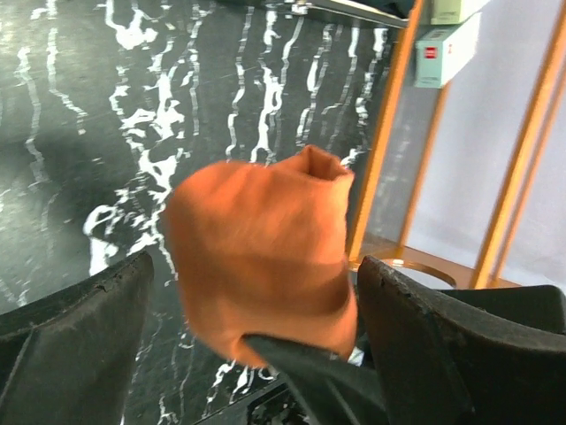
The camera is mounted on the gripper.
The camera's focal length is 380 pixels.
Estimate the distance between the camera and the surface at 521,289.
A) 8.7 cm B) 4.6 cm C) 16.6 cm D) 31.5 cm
C
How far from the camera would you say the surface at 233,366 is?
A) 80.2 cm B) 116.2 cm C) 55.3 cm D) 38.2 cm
D
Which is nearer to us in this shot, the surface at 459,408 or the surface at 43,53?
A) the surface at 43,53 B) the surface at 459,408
B
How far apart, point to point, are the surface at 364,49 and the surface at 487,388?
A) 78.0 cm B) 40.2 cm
B
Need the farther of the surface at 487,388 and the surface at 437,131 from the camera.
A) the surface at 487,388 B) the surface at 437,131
B
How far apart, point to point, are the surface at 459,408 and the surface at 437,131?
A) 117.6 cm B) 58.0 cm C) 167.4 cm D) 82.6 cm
B
